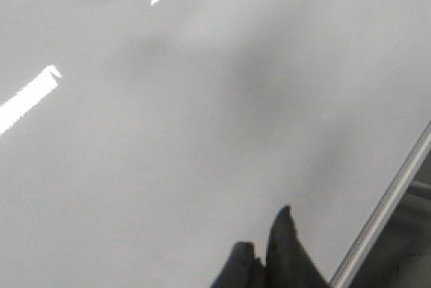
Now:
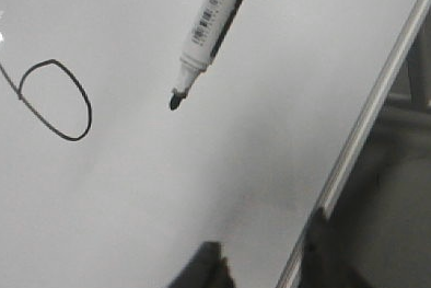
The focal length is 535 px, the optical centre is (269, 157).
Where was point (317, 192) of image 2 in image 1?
[333, 270]
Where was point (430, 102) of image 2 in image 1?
out of view
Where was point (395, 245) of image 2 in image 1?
out of view
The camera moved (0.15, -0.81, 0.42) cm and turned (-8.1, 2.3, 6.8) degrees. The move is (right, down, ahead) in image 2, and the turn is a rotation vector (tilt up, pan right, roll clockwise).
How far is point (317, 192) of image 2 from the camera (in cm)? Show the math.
Match in image 1: (333, 270)
Lens distortion: small
With the camera's turn undone = (333, 270) rotated by (8.1, -2.3, -6.8) degrees = (319, 186)
Shift in y = 186 − 192 = -6 px, too small to triangulate
Depth by eye ≈ 43.2 cm
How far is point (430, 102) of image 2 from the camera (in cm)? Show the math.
Match in image 1: out of view, so can't triangulate
Depth by eye ≈ 126.1 cm
